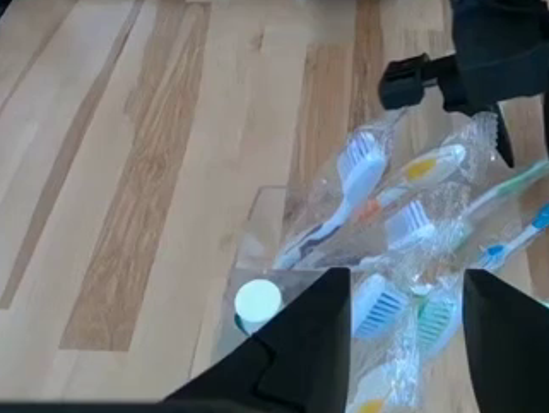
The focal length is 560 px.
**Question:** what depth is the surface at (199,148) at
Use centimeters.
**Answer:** 45.8 cm.

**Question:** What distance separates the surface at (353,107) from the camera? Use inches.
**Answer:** 18.3 in.

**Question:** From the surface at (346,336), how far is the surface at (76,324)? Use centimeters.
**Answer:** 32.7 cm.

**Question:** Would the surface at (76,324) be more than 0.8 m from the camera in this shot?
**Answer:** No.

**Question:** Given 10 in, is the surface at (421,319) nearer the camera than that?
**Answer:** Yes.

